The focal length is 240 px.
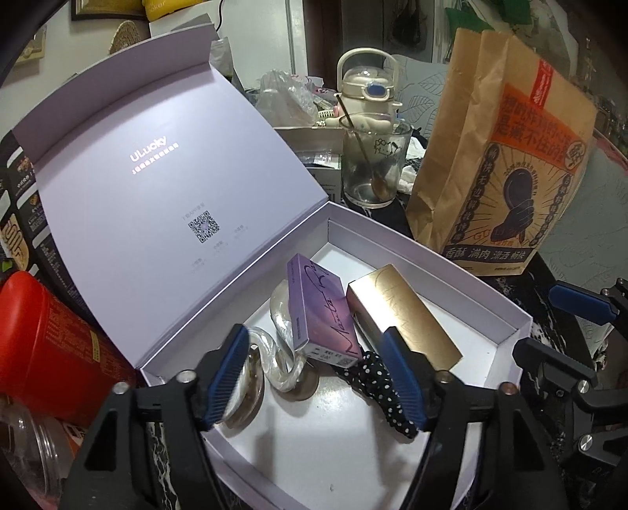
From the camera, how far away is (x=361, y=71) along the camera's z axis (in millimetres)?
263

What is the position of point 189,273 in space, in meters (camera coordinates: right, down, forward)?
(-0.089, 0.005, 0.158)

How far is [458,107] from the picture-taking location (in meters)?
0.130

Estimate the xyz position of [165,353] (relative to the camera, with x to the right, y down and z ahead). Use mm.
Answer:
(-107, 64, 144)

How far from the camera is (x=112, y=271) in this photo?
12.9 centimetres

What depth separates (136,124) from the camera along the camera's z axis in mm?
143

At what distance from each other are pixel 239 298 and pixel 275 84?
0.274m

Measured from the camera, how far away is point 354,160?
0.893ft

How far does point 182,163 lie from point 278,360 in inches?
6.63

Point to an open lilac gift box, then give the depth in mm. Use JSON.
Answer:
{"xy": [429, 255], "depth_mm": 185}

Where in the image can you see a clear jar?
[31, 451]

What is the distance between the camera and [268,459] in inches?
5.40

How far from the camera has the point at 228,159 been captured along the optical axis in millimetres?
181

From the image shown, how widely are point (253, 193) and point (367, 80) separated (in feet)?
0.817

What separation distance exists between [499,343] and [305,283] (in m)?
0.198

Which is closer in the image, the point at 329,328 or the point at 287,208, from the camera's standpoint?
the point at 329,328

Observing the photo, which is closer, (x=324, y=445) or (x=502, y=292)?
(x=324, y=445)

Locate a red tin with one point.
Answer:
[51,345]

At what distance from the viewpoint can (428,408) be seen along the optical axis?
0.061 metres

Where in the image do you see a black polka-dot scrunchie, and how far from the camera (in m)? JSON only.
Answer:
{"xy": [386, 396], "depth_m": 0.144}

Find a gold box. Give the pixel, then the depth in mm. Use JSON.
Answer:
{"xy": [400, 314], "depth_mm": 168}

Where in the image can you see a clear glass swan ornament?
[274,353]

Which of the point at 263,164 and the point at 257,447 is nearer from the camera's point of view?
the point at 257,447
